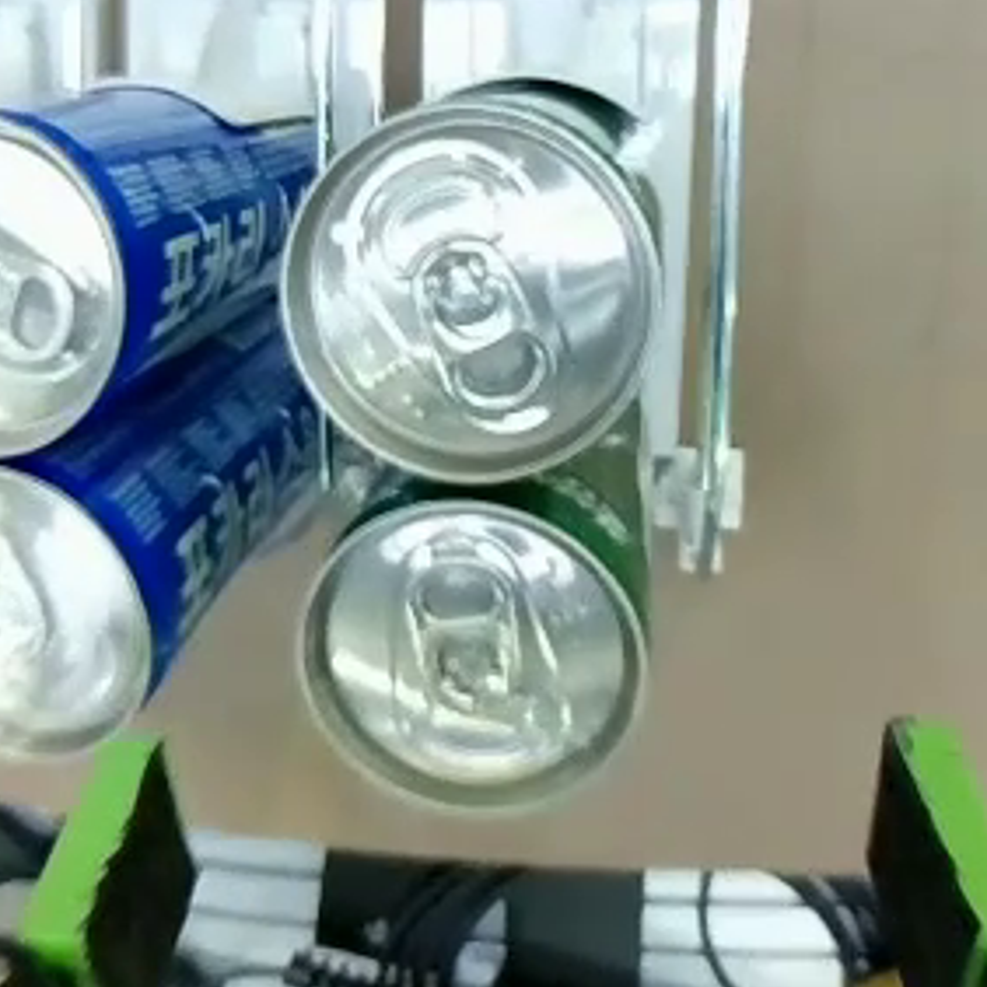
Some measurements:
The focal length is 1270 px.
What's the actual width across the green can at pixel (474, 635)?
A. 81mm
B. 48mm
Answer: B. 48mm
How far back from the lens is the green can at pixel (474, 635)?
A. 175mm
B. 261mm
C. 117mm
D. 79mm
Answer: A. 175mm
